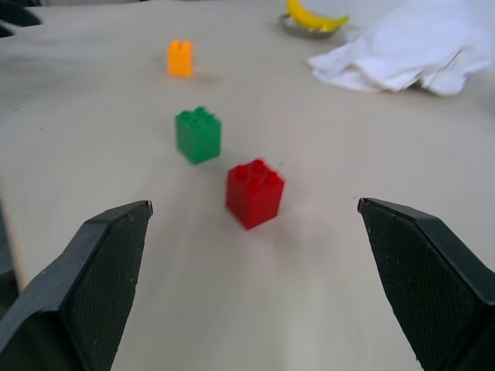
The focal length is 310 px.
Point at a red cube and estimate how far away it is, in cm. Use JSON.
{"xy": [255, 193], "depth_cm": 21.0}
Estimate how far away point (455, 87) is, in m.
0.46
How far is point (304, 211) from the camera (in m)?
0.25
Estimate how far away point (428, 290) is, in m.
0.07
